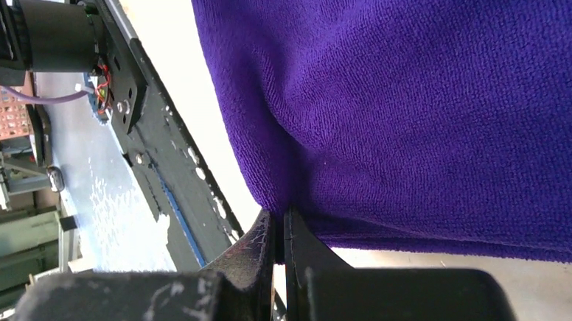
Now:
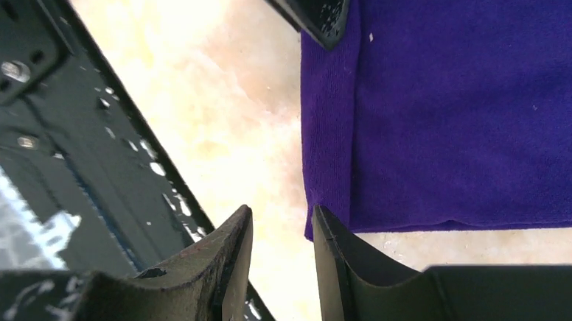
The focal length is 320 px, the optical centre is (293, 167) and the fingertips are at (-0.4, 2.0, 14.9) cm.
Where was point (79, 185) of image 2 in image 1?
[165, 190]
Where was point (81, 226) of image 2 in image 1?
[171, 224]
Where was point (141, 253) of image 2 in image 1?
[205, 251]
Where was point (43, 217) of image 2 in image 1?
[155, 216]
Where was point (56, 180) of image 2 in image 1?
[155, 186]
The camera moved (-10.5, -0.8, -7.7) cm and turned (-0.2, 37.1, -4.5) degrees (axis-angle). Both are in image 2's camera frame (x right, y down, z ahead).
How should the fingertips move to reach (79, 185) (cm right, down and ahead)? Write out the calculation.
In image 1: (165, 190)
Lens distortion: small
With the camera's turn undone = (165, 190) rotated by (0.2, -37.1, 4.5) degrees = (-241, 176)
Shift in x = -241 - 79 = -320 px
Pixels from centre = -241 - 293 = -534 px
Depth = (focal length × move right - pixels from centre × move ahead) / shift = (320 × (-10.5) - (-534) × (-7.7)) / (-320) = (-3360 - 4111.8) / (-320) = -7471.8 / (-320) = 23.3 cm
Right of the camera ≈ -15.8 cm
Down from the camera ≈ 1.3 cm
From the fingertips = (right, down, depth) - fingertips = (-15.8, 1.3, 23.3) - (-0.4, 2.0, 14.9) = (-15.4, -0.7, 8.4) cm
Between the fingers? no
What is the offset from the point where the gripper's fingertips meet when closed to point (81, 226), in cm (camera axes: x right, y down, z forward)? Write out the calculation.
In image 1: (171, 224)
Lens distortion: small
With the camera's turn undone = (171, 224) rotated by (0.2, -37.1, 4.5) degrees = (-228, 236)
Shift in x = -228 - 81 = -309 px
Pixels from centre = -228 - 293 = -521 px
Depth = (focal length × move right - pixels from centre × move ahead) / shift = (320 × (-10.5) - (-521) × (-7.7)) / (-309) = (-3360 - 4011.7) / (-309) = -7371.7 / (-309) = 23.9 cm
Right of the camera ≈ -16.0 cm
Down from the camera ≈ 4.5 cm
From the fingertips = (right, down, depth) - fingertips = (-16.0, 4.5, 23.9) - (-0.4, 2.0, 14.9) = (-15.6, 2.5, 9.0) cm
Between the fingers? no
